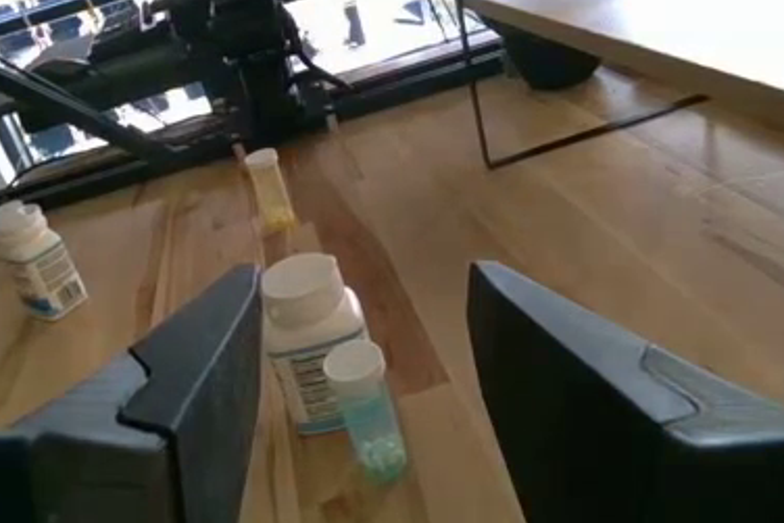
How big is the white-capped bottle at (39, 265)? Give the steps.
Actual span ≈ 9.6 cm
Opposite edges: (8, 203), (64, 315)
Span in pixels = √((64 − 8)² + (315 − 203)²) = 125 px
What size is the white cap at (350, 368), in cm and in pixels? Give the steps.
Actual span ≈ 2.6 cm
Opposite edges: (324, 372), (384, 365)
Span in pixels = √((384 − 324)² + (372 − 365)²) = 60 px
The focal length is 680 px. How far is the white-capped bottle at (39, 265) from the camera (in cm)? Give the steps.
Depth = focal length × actual span ÷ span in pixels = 680 × 9.6 ÷ 125 = 52.2 cm
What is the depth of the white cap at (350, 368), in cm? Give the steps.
Depth = focal length × actual span ÷ span in pixels = 680 × 2.6 ÷ 60 = 29.5 cm
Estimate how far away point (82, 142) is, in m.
0.876
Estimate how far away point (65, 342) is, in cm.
48.8
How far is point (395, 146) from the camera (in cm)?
65.0
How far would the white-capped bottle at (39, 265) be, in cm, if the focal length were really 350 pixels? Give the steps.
Depth = focal length × actual span ÷ span in pixels = 350 × 9.6 ÷ 125 = 26.9 cm
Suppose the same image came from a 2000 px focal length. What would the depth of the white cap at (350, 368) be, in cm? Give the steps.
Depth = focal length × actual span ÷ span in pixels = 2000 × 2.6 ÷ 60 = 86.7 cm
